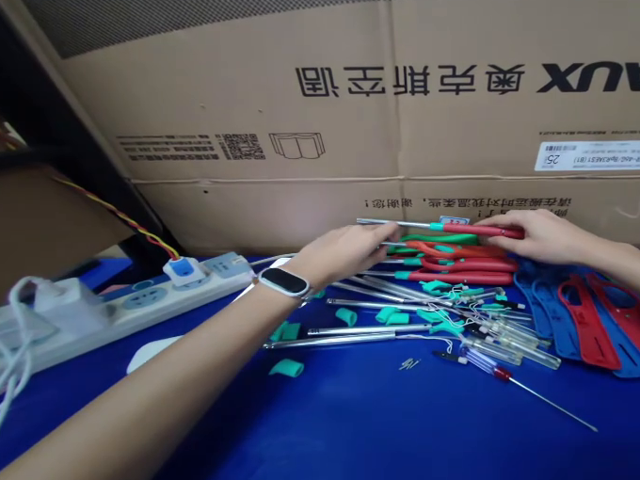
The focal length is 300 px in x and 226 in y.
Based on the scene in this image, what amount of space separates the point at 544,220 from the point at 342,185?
0.850 feet

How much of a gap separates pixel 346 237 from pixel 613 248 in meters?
0.271

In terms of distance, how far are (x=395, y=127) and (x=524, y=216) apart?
200 millimetres

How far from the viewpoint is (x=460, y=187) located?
36.0cm

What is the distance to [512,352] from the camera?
10.62 inches

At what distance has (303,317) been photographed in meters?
0.386

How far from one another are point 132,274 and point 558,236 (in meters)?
0.621

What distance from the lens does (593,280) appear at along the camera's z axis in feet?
0.960

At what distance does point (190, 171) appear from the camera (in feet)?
1.493

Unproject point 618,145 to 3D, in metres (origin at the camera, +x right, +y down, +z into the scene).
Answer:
(0.339, -0.145, 0.253)

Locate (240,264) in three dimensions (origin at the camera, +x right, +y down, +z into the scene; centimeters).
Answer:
(-9.9, 4.2, 47.9)

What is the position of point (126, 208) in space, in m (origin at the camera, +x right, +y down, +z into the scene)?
(-0.259, -0.064, 0.551)

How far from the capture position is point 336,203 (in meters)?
0.432

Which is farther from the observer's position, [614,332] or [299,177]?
[299,177]

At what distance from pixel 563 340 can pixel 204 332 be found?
0.318m

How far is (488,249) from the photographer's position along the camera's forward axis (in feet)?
1.277

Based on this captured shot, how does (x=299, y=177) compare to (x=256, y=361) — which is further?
(x=299, y=177)

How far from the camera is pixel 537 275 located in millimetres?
338

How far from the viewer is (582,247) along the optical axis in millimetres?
230

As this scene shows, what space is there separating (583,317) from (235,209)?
18.67 inches
